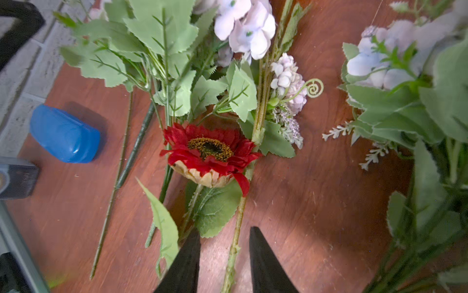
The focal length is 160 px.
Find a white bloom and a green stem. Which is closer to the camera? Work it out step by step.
White bloom: pixel (252, 34), depth ≈ 13.3 cm
Green stem: pixel (130, 100), depth ≈ 25.4 cm
Comparison: 13.3 < 25.4
Answer: white bloom
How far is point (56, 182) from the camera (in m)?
0.286
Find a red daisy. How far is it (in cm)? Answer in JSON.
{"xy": [210, 156], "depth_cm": 13.6}
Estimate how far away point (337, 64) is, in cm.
16.5
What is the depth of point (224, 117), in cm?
18.4
